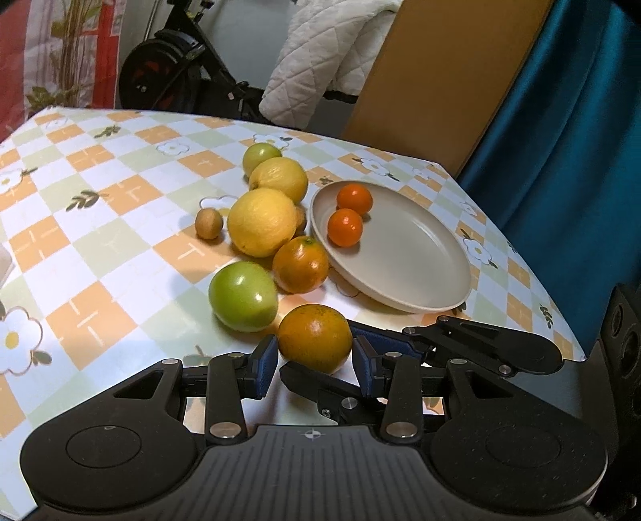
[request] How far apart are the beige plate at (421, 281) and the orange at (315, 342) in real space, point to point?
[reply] about 19.5 cm
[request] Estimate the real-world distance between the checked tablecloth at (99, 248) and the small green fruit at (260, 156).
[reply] about 19.1 cm
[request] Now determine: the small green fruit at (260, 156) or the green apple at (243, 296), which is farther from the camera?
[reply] the small green fruit
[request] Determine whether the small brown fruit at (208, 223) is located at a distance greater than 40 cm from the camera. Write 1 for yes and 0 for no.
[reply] 0
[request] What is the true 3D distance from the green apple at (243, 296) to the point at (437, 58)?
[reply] about 67.1 cm
